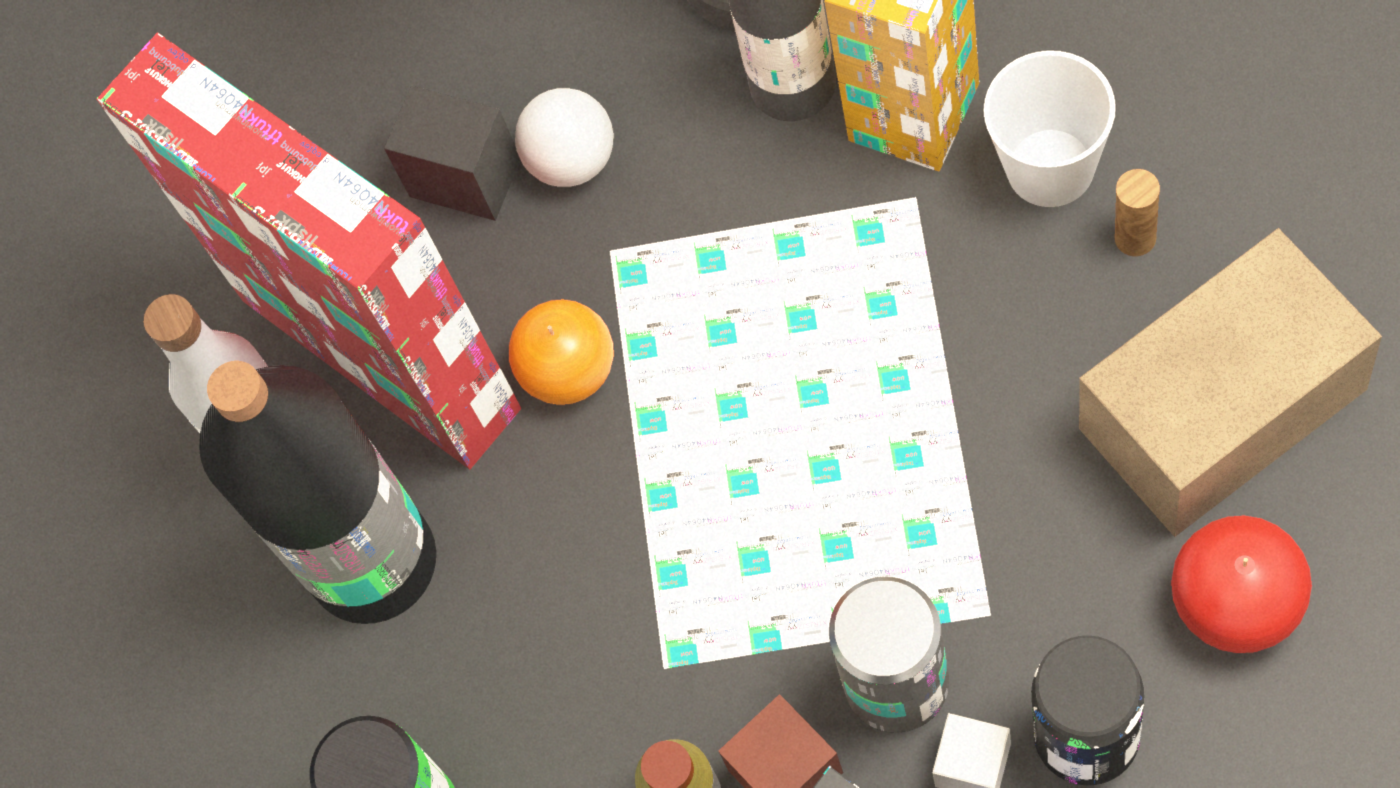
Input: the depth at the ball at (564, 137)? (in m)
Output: around 1.78 m
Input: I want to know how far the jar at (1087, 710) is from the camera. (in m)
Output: around 1.54 m
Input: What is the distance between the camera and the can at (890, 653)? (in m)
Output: around 1.56 m
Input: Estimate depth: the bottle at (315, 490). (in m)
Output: around 1.53 m
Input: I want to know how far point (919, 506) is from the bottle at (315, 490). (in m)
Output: around 0.41 m
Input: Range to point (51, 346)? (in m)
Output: around 1.84 m
